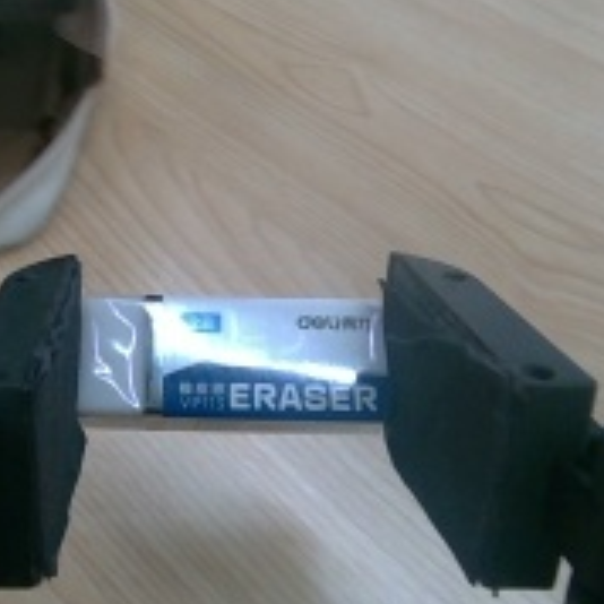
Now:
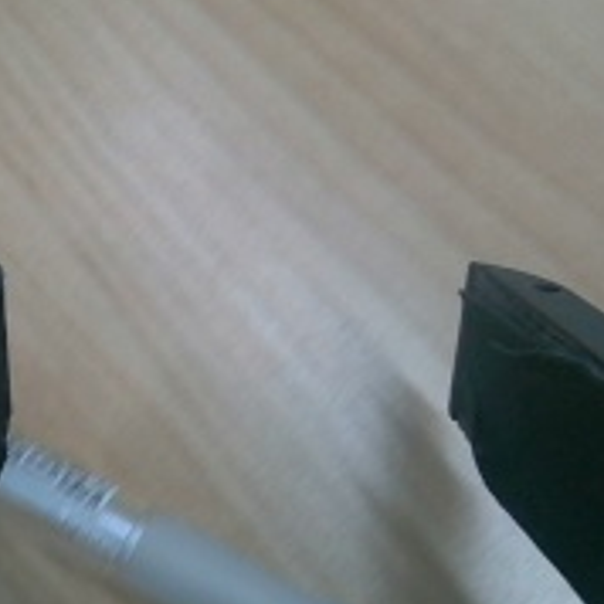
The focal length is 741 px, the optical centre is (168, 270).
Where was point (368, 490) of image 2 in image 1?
out of view
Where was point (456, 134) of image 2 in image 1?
out of view
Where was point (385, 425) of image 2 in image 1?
out of view
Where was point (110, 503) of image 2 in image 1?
out of view
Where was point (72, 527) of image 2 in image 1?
out of view
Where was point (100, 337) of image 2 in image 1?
out of view
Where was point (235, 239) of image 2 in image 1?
out of view
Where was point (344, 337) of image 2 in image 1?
out of view
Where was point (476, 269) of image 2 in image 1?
on the gripper
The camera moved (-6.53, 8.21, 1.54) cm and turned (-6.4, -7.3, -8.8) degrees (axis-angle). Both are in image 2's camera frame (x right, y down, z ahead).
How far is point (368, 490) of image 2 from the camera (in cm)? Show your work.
Match in image 1: out of view, so can't triangulate
Estimated depth: about 11.6 cm
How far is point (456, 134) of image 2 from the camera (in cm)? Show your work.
Match in image 1: out of view, so can't triangulate
Estimated depth: about 14.2 cm
